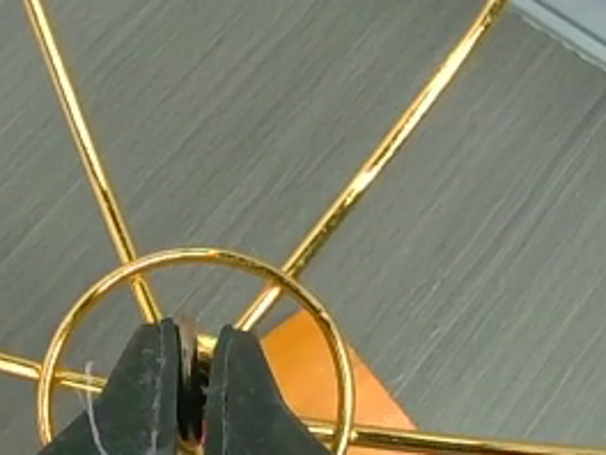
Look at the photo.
Query: Along the viewing direction, how far away is point (104, 364), in centimeters? Roughly is fine. Number only.
Result: 48
Query: More than 80 centimetres between the camera and point (469, 155)? (Y/N)
Result: N.
Query: Point (297, 17) from point (145, 228), distance, in centimeters? Roughly is fine. Number only.
Result: 17
Query: From the camera, how far is point (145, 228), in centimeters? Roughly is fine. Number only.
Result: 51
Query: How far do you reckon point (189, 37) is from point (595, 290), in centimeters? Roughly is fine. Number only.
Result: 28
